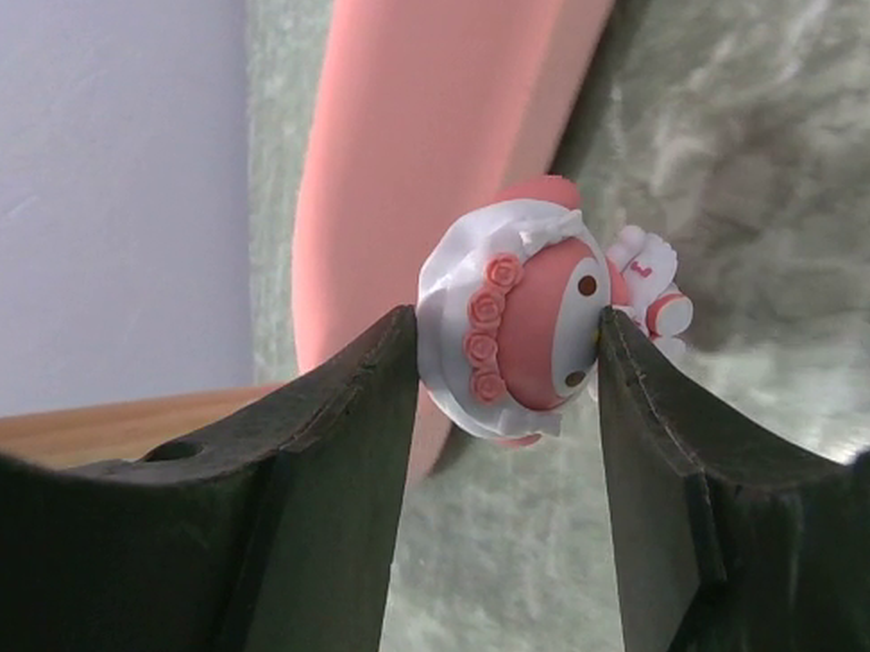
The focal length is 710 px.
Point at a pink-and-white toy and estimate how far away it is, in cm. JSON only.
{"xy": [516, 283], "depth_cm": 13.7}
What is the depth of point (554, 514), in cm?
24.1
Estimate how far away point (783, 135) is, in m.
0.162
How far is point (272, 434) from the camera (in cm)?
8.2
